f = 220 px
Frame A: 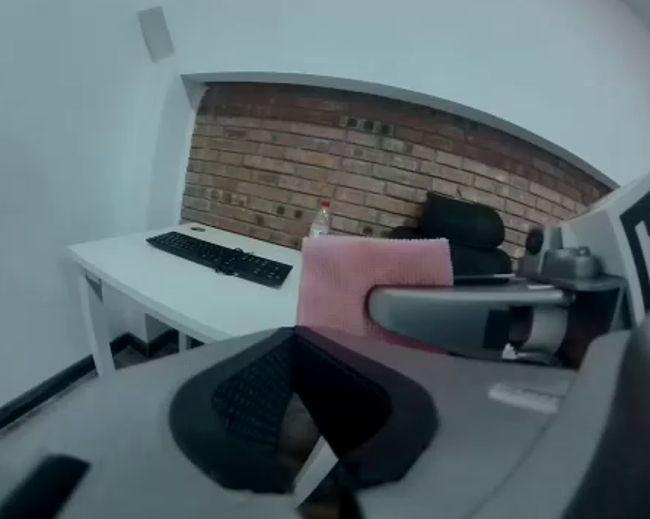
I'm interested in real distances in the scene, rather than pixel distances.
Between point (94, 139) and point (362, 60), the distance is 1035 mm.
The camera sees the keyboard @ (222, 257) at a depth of 566 mm.
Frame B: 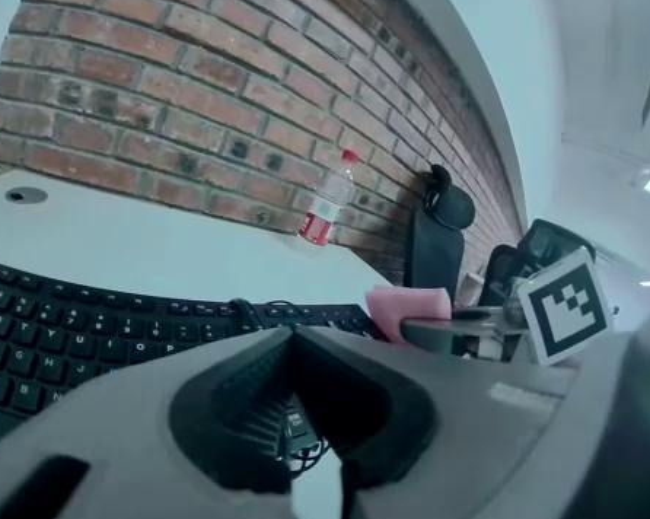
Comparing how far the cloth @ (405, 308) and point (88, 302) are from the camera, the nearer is point (88, 302).
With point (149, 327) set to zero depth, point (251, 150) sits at 254 mm.
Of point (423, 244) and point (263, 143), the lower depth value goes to point (263, 143).
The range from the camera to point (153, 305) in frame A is 347 mm.
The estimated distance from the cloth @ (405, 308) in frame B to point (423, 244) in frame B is 405 mm.
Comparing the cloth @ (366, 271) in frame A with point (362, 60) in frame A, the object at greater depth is point (362, 60) in frame A.
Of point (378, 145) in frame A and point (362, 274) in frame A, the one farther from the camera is point (378, 145) in frame A.
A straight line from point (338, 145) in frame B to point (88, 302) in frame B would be 521 mm long.
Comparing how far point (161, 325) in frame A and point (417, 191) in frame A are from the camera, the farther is point (161, 325) in frame A.
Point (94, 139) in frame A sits 457 mm from the camera.
